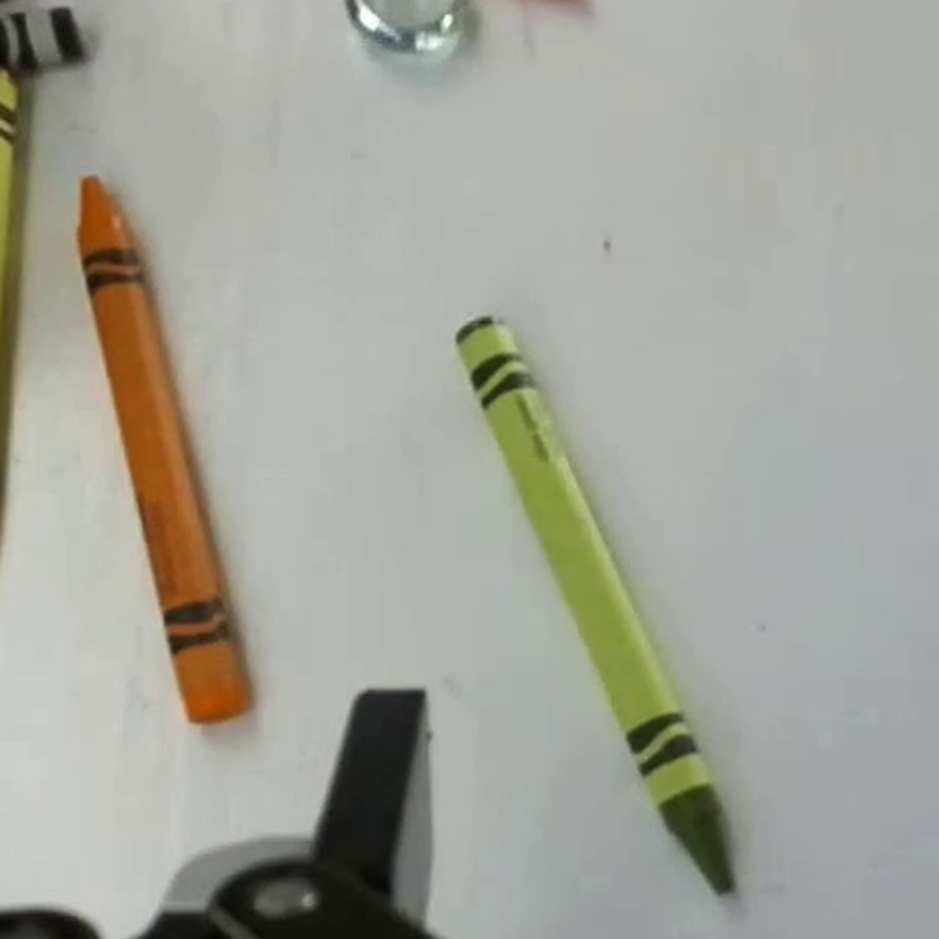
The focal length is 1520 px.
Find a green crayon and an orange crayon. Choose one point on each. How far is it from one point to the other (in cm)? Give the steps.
Green crayon: at (591, 589), depth ≈ 21.9 cm
Orange crayon: at (162, 454), depth ≈ 22.2 cm
Offset in the image plane ≈ 6.6 cm
Depth offset = 22.2 - 21.9 = 0.3 cm
Total distance = √(offset in the image plane² + depth offset²) = √(6.6² + 0.3²) = 6.6 cm
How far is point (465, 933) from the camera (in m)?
0.205
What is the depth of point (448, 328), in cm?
23.9
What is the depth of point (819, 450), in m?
0.233
